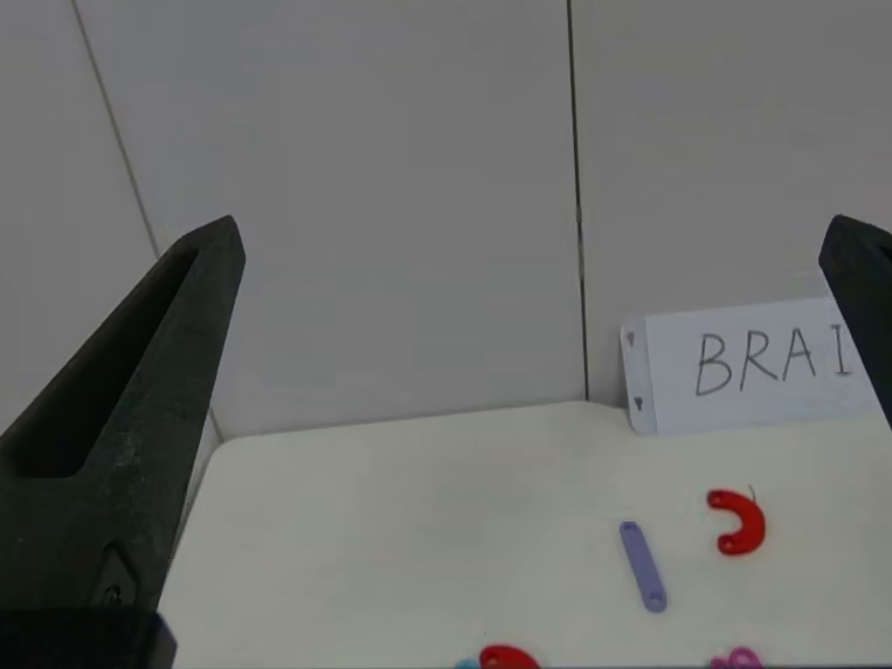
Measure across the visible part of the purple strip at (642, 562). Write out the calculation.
Actual size ≈ 7.8 cm
Edge pixels: (628, 521), (659, 612)
Size in pixels = sqrt((659 - 628)^2 + (612 - 521)^2) = 96 px
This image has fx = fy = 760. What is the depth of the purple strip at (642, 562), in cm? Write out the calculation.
Depth = focal length * actual size / size in pixels = 760 * 7.8 / 96 = 61.8 cm
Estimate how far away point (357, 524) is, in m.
0.68
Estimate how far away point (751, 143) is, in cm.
66.0
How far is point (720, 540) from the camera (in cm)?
61.6
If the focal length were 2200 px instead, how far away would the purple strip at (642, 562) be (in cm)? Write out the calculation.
Depth = focal length * actual size / size in pixels = 2200 * 7.8 / 96 = 178.8 cm
